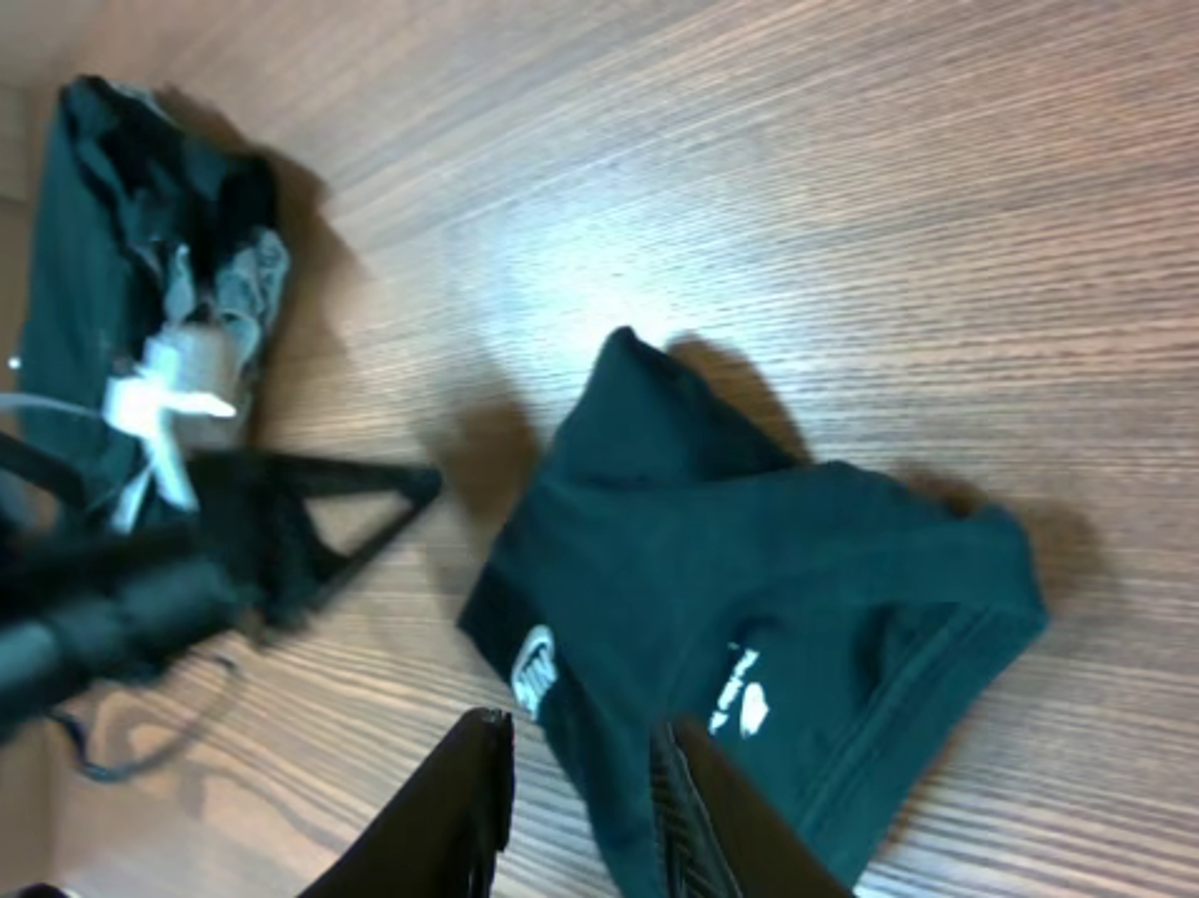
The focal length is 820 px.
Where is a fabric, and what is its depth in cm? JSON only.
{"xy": [723, 585], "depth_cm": 26.8}
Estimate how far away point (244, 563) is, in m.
0.29
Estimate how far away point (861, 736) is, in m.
0.24
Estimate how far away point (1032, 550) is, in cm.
24.0
